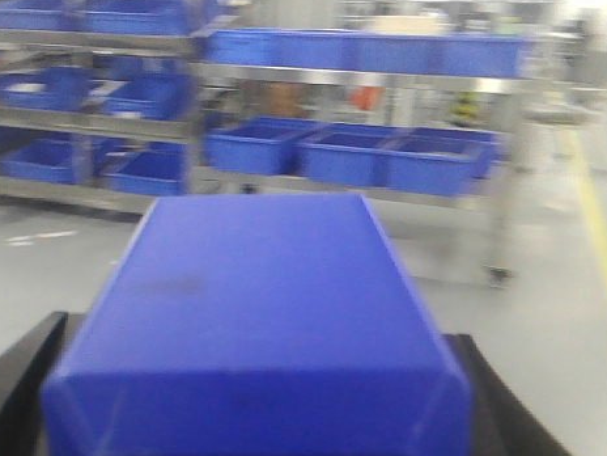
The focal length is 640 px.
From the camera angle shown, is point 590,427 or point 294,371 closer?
point 294,371

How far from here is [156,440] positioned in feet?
0.222

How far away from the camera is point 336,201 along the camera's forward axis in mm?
121

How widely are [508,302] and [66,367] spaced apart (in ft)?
8.789

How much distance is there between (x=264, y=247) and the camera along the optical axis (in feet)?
0.341

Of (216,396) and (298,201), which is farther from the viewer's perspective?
(298,201)

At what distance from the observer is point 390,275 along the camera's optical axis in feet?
0.308

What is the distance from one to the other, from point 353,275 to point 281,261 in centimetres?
1.2

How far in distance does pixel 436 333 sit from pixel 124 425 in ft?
0.126

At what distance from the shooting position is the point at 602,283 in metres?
2.799

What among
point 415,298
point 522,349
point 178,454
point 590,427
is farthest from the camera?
point 522,349

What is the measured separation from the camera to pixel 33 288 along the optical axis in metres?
2.563

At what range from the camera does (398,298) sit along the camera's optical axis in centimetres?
8.8

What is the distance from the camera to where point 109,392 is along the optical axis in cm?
7.0

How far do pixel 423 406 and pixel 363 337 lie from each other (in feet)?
0.038

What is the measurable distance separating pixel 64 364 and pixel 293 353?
0.026 metres

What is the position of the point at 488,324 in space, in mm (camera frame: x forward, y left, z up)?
(2456, -675, -354)

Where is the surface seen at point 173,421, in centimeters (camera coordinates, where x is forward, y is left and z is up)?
(6.9, 1.4, -2.1)

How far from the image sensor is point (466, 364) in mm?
97

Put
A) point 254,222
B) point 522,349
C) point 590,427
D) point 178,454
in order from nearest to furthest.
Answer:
1. point 178,454
2. point 254,222
3. point 590,427
4. point 522,349

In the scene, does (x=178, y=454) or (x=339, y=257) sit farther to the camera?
(x=339, y=257)

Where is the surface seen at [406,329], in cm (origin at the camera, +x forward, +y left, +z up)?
(8.1, -1.3, -1.2)
